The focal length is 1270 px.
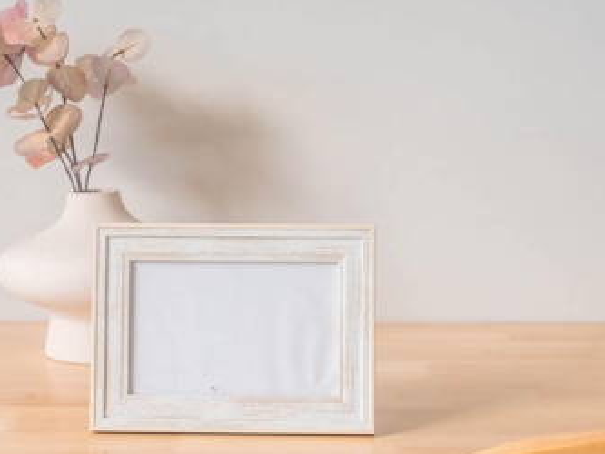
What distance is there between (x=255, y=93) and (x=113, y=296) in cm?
49

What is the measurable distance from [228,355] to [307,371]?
7 centimetres

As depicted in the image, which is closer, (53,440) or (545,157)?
(53,440)

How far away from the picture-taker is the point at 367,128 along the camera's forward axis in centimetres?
154

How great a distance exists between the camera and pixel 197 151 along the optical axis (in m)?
1.54

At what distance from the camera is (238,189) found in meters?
1.55

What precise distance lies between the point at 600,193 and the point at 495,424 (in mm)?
530

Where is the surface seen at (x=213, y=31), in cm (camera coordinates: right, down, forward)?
(-11, -23, 152)

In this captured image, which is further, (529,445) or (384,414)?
(384,414)

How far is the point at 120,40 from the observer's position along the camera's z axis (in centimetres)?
138

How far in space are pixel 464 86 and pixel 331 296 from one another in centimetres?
51

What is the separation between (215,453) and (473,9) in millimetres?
716

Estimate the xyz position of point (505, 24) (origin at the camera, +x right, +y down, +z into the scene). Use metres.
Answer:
(0.24, -0.24, 1.53)

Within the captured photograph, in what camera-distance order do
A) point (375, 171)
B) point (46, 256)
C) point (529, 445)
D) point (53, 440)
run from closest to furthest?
point (529, 445)
point (53, 440)
point (46, 256)
point (375, 171)

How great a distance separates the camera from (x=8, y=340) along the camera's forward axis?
4.75ft

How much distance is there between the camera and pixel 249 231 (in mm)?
1118

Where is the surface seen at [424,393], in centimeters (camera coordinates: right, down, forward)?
(12, 16, 122)

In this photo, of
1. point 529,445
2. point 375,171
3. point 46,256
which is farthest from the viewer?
point 375,171

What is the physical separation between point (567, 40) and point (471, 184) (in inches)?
8.0

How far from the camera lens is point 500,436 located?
107cm

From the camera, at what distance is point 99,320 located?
1.10m

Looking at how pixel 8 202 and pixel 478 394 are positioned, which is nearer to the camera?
pixel 478 394

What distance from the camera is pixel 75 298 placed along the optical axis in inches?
51.2
